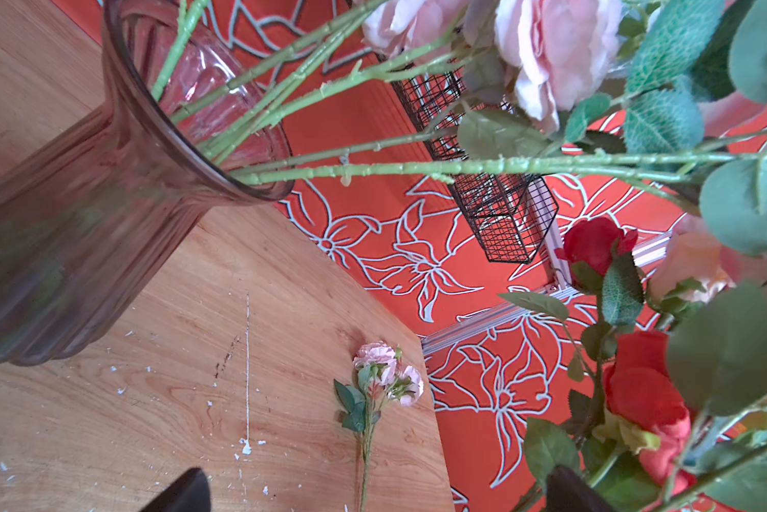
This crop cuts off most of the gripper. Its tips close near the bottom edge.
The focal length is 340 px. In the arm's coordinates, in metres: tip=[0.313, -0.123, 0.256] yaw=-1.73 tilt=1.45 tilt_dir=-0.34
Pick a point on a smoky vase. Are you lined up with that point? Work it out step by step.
Smoky vase: pixel (62, 242)
Spot straight below the gripper: below the picture
Offset right in the picture ≈ -0.091 m
Offset up in the picture ≈ 0.108 m
Picture right, in the arm's axes = (cos(yaw), sin(yaw)) = (cos(-1.73), sin(-1.73)) = (-0.159, -0.987)
Picture up, in the arm's axes = (-sin(yaw), cos(yaw)) = (0.987, -0.159)
Move = offset right × picture right + offset up × picture up = -0.091 × (-0.159, -0.987) + 0.108 × (0.987, -0.159) = (0.121, 0.073) m
Target = tip + move = (0.313, -0.123) + (0.121, 0.073) = (0.434, -0.050) m
Length of the move = √(0.121² + 0.073²) = 0.141 m
Lined up (within 0.02 m)? 0.141 ≥ 0.02, so no
